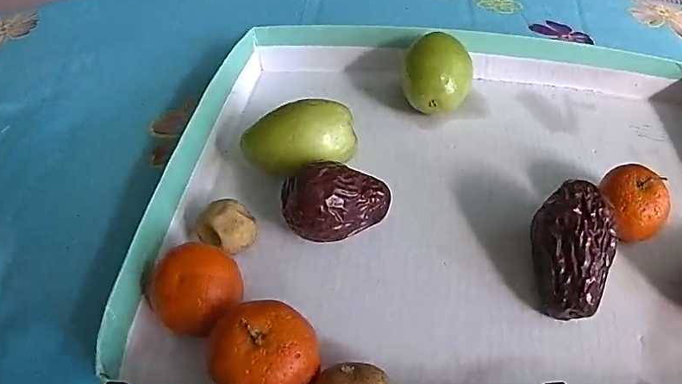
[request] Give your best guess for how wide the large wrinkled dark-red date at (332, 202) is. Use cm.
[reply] 3.2 cm.
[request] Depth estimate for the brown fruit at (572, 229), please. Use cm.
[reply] 19.2 cm.
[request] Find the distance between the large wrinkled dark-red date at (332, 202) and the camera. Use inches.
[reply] 8.4 in.
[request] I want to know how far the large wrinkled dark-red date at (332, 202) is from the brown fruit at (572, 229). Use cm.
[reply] 9.7 cm.
